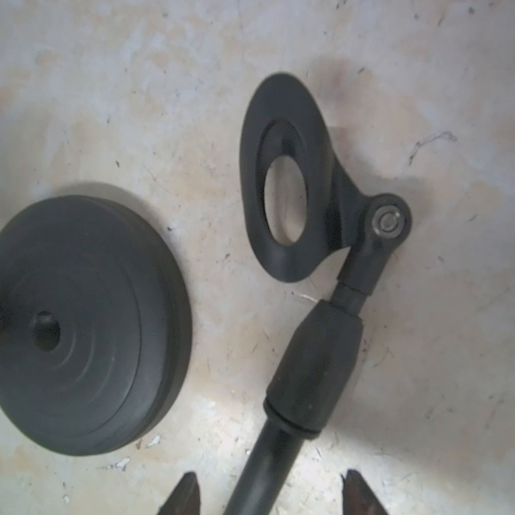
From the camera's viewpoint, should the pole near (314, 357) be moved left or right to close the sideways gap to the base disc near (84, 319)?

left

If a crop mistakenly cut the base disc near (84, 319) out of the photo, which half was kept, right or left?

right

